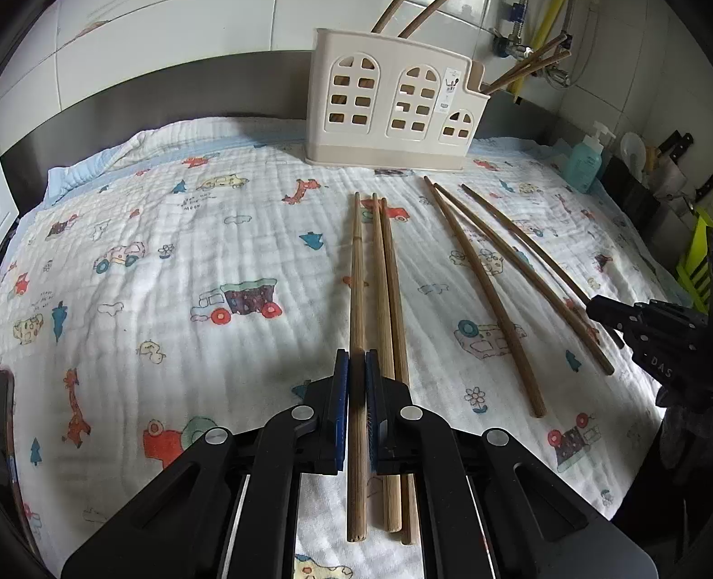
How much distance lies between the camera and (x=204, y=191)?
21.3cm

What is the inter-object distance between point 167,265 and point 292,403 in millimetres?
126

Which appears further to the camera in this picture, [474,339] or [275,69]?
[275,69]

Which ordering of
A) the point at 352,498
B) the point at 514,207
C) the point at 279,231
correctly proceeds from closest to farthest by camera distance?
the point at 352,498
the point at 279,231
the point at 514,207

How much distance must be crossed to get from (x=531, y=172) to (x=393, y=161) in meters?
0.281

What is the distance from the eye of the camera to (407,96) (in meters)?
0.217

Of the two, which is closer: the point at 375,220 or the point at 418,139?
the point at 375,220

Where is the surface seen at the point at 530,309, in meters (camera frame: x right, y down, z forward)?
(0.129, 0.015, 0.179)

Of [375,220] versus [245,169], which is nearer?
[375,220]

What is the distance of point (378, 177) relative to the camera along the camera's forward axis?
0.263m

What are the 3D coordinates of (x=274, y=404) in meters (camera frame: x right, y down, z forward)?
(-0.039, 0.054, 0.120)

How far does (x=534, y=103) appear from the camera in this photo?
1.390 feet

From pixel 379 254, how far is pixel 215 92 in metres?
0.303

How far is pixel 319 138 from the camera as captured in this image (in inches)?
9.65

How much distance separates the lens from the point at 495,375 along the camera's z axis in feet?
0.470

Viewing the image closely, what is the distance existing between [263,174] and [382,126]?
0.409 feet

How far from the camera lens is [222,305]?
14.8 centimetres

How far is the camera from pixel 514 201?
0.288m

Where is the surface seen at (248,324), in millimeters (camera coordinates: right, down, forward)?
(-59, 19, 143)

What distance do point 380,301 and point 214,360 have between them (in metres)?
0.098

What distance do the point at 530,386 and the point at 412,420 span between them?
0.109 meters

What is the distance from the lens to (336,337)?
5.82 inches

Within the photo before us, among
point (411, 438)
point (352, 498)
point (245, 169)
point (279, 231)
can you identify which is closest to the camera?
point (411, 438)
